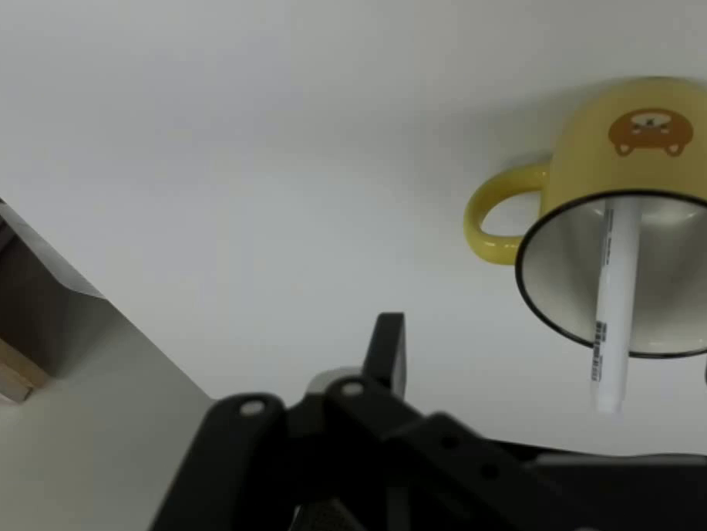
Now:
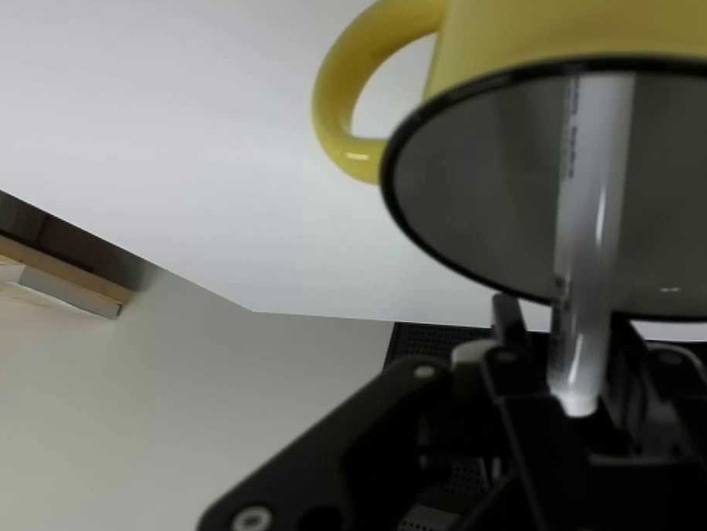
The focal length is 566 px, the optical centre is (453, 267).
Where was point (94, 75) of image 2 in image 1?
[234, 161]
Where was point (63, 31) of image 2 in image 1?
[236, 129]
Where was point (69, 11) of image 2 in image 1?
[252, 119]
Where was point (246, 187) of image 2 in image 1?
[295, 266]
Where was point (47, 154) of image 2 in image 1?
[131, 213]
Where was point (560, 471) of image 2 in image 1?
on the gripper
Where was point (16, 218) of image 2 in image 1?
out of view
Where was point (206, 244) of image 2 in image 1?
[218, 315]
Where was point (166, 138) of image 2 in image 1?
[255, 216]
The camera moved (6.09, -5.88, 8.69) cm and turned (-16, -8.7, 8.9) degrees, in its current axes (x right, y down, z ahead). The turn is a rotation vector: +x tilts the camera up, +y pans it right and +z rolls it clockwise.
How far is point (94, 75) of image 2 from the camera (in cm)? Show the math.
Same point in image 1: (234, 161)
Lens distortion: small
Without the rotation = (234, 161) rotated by (16, 8.7, -8.9) degrees = (287, 26)
Disparity in x = 287 − 94 = 193 px
Pixels from centre = 287 − 453 = -166 px
Depth = (focal length × move right − pixels from centre × move ahead) / disparity = (566 × 6.09 − (-166) × 8.69) / 193 = (3446.94 − (-1442.54)) / 193 = 4889.48 / 193 = 25.3 cm
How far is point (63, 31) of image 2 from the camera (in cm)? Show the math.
Same point in image 1: (236, 129)
Lens distortion: small
Without the rotation = (236, 129) rotated by (16, 8.7, -8.9) degrees = (281, -10)
Disparity in x = 281 − 63 = 218 px
Pixels from centre = 281 − 453 = -172 px
Depth = (focal length × move right − pixels from centre × move ahead) / disparity = (566 × 6.09 − (-172) × 8.69) / 218 = (3446.94 − (-1494.68)) / 218 = 4941.62 / 218 = 22.7 cm
